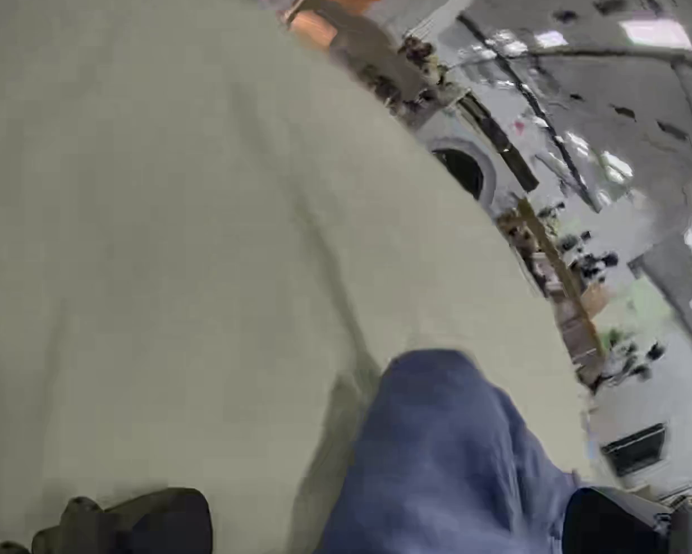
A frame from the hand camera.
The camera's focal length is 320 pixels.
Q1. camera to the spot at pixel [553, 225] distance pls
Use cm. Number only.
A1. 577

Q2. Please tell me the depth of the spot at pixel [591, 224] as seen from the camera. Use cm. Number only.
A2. 528

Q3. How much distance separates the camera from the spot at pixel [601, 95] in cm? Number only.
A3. 577

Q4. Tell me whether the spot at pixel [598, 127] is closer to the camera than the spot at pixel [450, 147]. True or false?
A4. false

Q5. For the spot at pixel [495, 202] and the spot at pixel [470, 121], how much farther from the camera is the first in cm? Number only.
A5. 20

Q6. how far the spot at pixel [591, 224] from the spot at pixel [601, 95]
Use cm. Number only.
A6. 415

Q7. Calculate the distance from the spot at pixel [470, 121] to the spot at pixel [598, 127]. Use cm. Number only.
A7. 841

